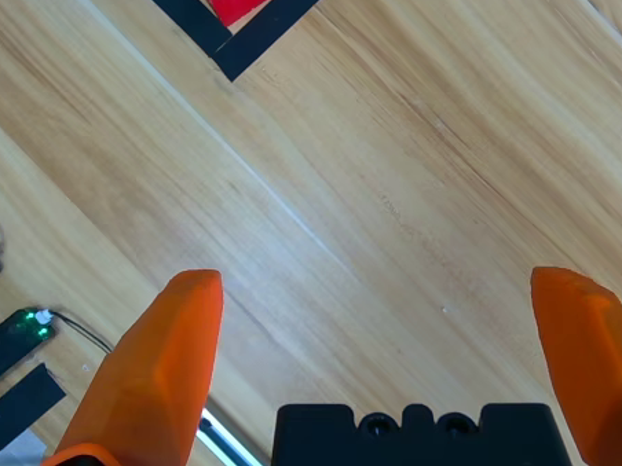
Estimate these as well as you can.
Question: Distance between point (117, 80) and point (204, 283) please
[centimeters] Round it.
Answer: 25 cm or so.

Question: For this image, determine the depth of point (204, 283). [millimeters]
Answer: It's about 131 mm away.

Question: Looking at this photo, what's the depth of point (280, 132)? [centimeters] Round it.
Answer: Approximately 33 cm.

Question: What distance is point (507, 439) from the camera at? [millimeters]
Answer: 77 mm or so.

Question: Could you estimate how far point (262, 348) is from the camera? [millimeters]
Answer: Its depth is about 328 mm.

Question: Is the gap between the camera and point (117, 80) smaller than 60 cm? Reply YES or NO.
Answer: YES.

